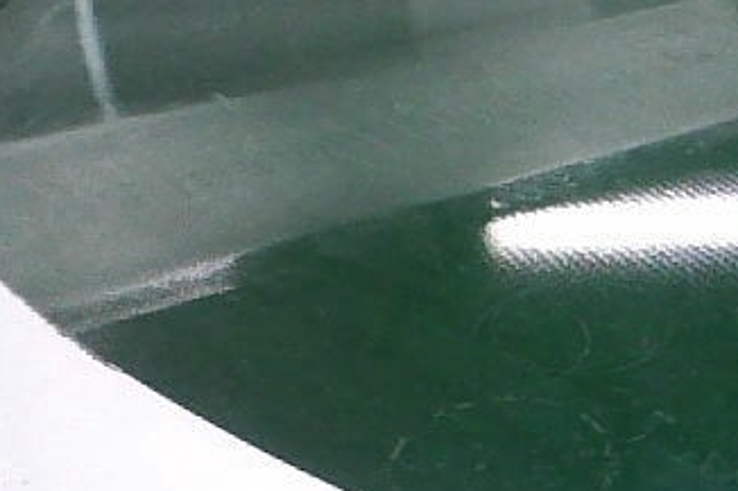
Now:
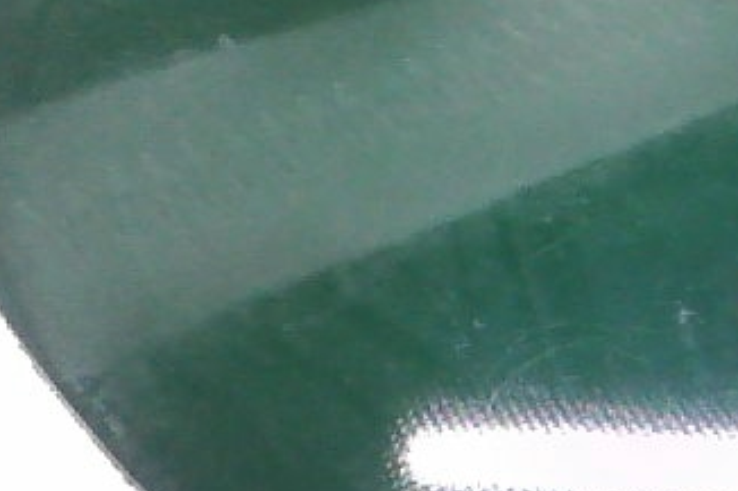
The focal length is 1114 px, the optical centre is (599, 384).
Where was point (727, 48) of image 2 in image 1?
[711, 88]
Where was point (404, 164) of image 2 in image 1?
[389, 167]
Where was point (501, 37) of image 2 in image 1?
[489, 88]
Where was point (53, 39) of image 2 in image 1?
[48, 100]
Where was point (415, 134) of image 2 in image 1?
[402, 149]
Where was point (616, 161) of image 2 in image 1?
[606, 160]
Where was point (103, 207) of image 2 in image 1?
[76, 201]
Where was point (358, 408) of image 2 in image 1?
[331, 331]
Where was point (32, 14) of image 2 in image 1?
[31, 86]
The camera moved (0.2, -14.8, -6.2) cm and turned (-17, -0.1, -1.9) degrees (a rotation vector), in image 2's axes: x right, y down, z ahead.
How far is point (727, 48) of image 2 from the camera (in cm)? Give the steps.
Same point in image 1: (711, 88)
Lens distortion: small
Corrected for the turn = (711, 88) rotated by (17, 0.1, 1.9) degrees = (746, -304)
Disparity in y = -304 − 48 = -352 px
Pixels from centre = -304 − 384 = -688 px
Depth = (focal length × move down − pixels from centre × move ahead) ÷ disparity = (1114 × (-14.8) − (-688) × (-6.2)) ÷ (-352) = (-16487.2 − 4265.6) ÷ (-352) = -20752.8 ÷ (-352) = 59.0 cm
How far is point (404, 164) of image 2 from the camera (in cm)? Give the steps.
Same point in image 1: (389, 167)
Lens distortion: small
Corrected for the turn = (389, 167) rotated by (17, 0.1, 1.9) degrees = (381, -217)
Disparity in y = -217 − 164 = -381 px
Pixels from centre = -217 − 384 = -601 px
Depth = (focal length × move down − pixels from centre × move ahead) ÷ disparity = (1114 × (-14.8) − (-601) × (-6.2)) ÷ (-381) = (-16487.2 − 3726.2) ÷ (-381) = -20213.4 ÷ (-381) = 53.1 cm
